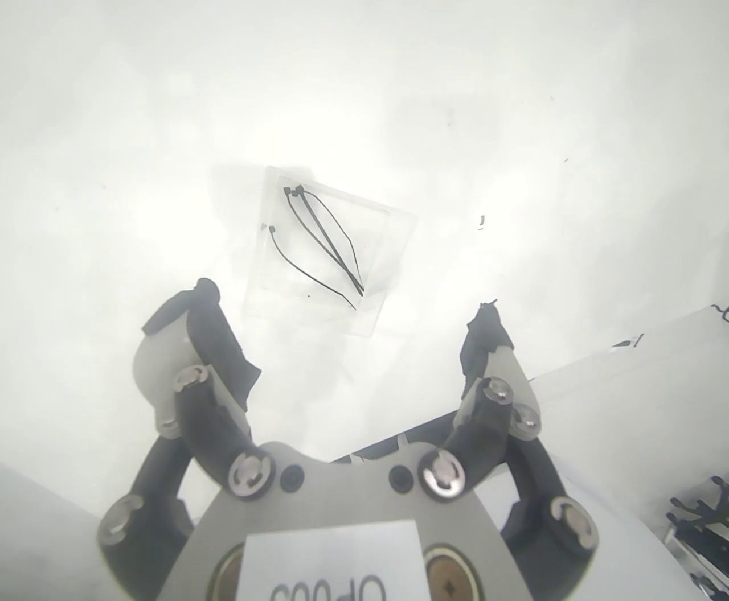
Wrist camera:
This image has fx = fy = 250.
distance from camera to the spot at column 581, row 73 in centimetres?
18 cm
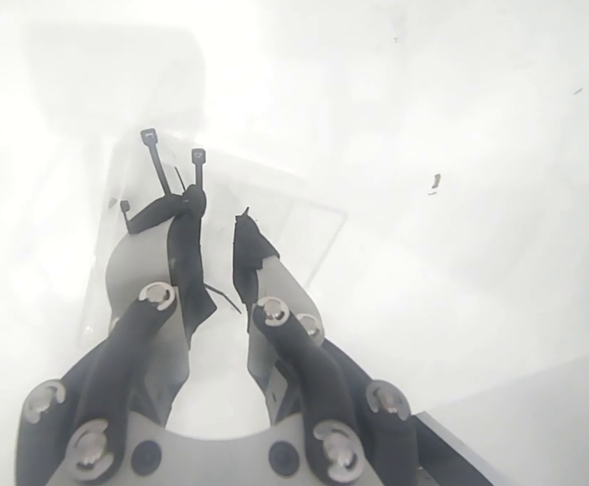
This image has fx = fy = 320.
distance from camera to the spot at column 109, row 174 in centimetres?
13 cm
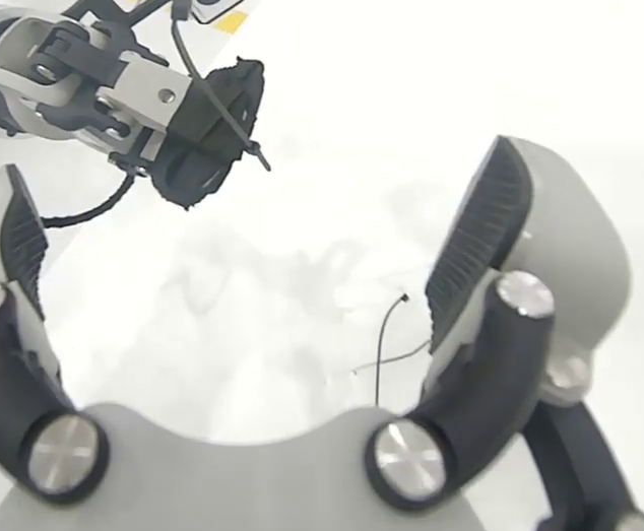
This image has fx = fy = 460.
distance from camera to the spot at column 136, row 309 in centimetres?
42 cm
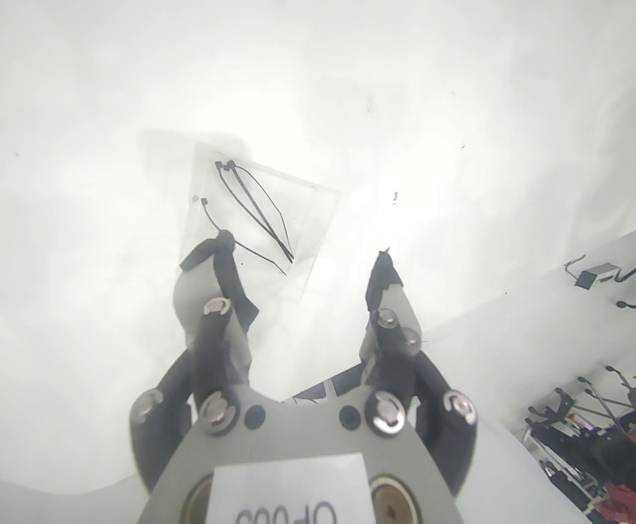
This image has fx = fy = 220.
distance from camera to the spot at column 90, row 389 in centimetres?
21 cm
